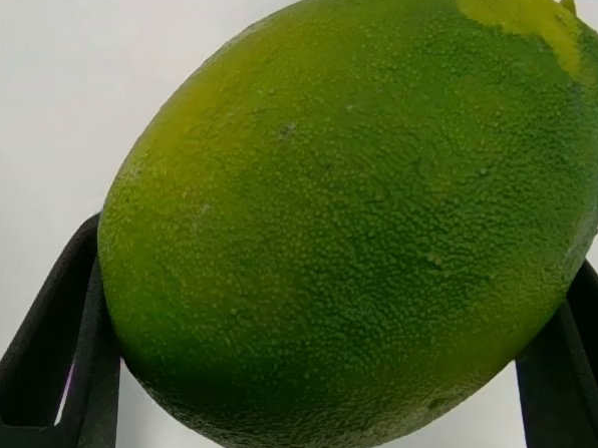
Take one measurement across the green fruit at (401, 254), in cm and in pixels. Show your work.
Real size ≈ 5.7 cm
Endpoints: (241, 34), (491, 377)
Size in pixels = √((491 - 241)² + (377 - 34)²) = 424 px
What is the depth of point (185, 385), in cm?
8.8
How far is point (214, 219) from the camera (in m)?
0.08
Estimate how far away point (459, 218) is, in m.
0.07
